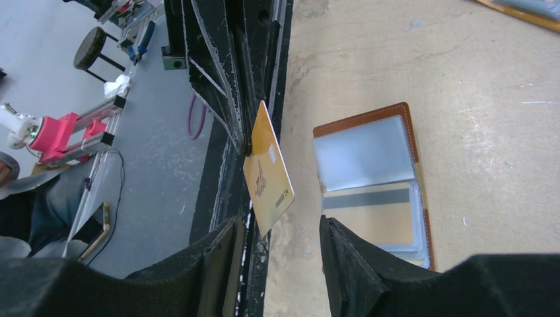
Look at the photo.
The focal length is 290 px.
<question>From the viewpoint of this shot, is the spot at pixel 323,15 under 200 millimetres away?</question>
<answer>no</answer>
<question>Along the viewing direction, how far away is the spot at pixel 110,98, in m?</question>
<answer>about 0.775 metres</answer>
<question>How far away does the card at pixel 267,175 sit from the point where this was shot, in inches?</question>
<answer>about 6.1 inches</answer>
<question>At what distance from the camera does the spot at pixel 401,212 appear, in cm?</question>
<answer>about 24.9 centimetres</answer>
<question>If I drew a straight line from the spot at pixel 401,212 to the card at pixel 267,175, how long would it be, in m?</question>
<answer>about 0.150 metres</answer>
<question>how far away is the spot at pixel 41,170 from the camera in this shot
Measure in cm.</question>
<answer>about 93.3 centimetres</answer>
